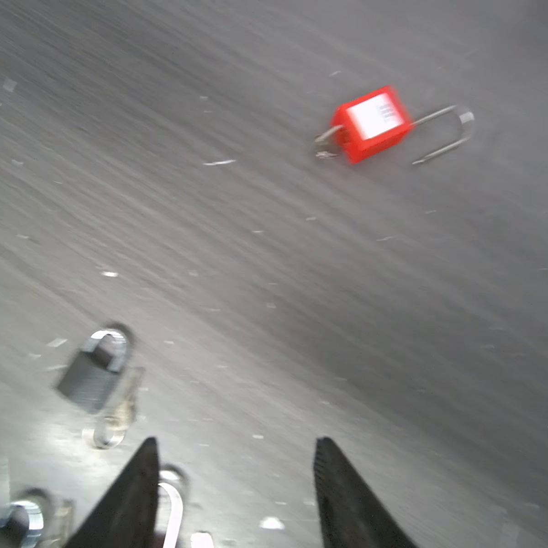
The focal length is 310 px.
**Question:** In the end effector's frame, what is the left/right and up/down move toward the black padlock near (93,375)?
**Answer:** 9.6 centimetres to the left / 6.2 centimetres down

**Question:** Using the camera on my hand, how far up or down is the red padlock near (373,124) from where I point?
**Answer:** 7.9 centimetres up

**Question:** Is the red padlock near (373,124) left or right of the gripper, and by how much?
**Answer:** 10.3 centimetres to the right

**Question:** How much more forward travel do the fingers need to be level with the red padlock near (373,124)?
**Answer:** about 19.0 centimetres

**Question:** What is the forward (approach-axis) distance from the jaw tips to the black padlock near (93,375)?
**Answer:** about 9.7 centimetres

